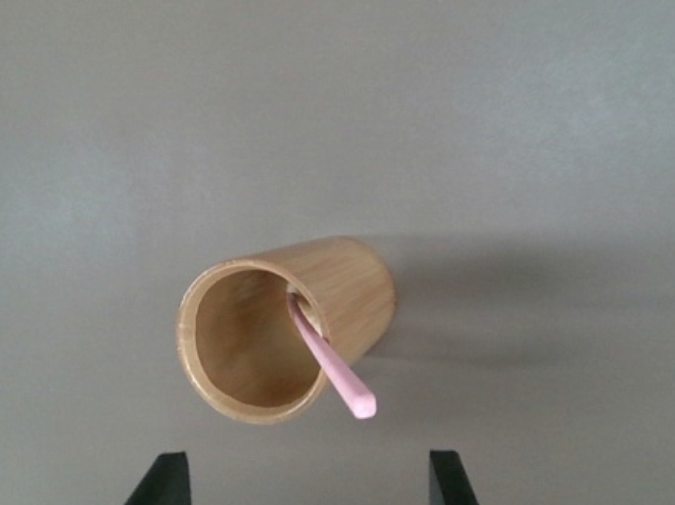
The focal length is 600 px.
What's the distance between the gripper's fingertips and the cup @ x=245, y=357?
Close to 0.192 m.
